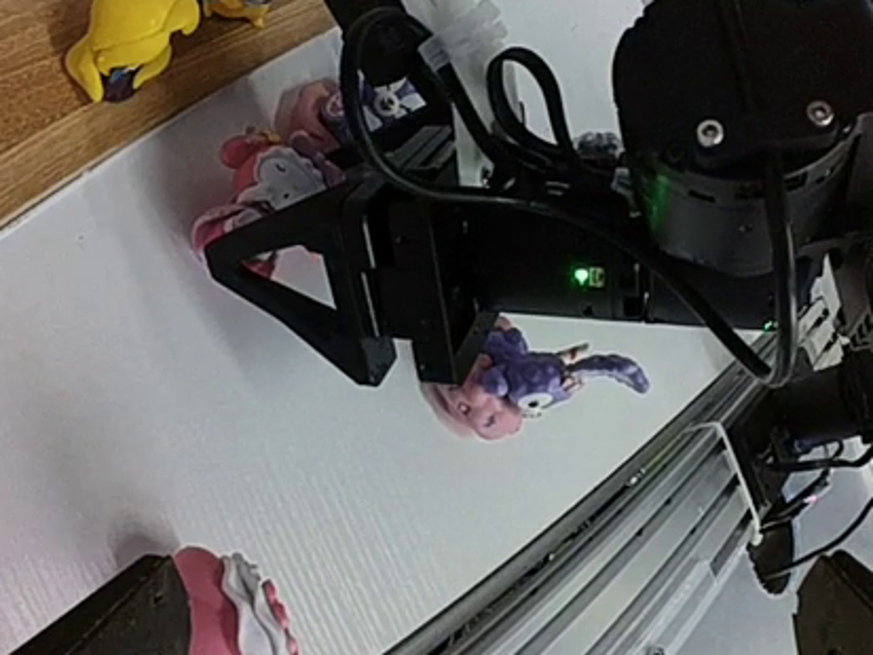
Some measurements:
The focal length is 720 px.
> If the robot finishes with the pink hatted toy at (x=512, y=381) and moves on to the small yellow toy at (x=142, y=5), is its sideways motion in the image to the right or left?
Left.
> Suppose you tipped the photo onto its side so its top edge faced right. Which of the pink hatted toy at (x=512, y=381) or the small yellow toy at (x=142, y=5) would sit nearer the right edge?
The small yellow toy.
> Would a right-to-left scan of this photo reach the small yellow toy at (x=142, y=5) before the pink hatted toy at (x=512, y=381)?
No.
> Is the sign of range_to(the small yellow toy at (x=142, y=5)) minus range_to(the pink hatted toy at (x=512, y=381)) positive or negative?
Negative.
